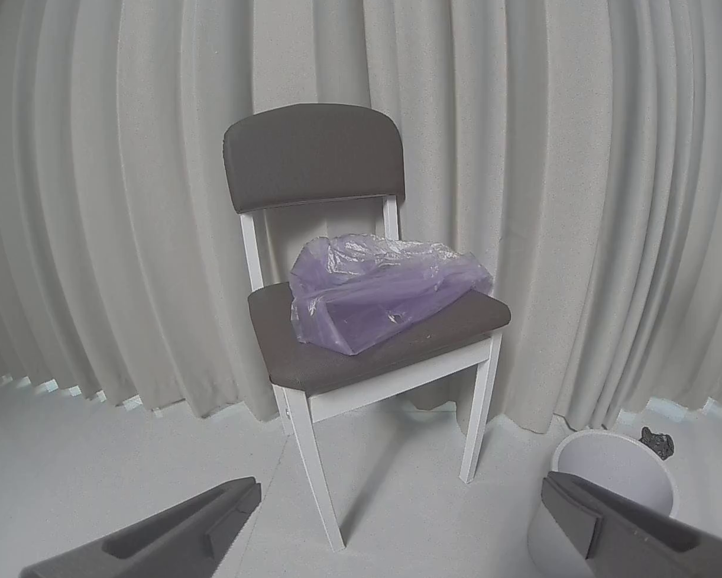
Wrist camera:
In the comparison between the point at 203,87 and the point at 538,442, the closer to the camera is the point at 203,87.
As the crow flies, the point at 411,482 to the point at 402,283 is 0.498m.
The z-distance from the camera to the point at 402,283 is 0.427m.
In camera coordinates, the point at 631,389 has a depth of 0.685m.
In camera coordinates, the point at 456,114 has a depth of 0.579m.
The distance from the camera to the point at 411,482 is 0.617m.
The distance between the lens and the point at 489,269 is 0.576m.
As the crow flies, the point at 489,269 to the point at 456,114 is 0.331m.
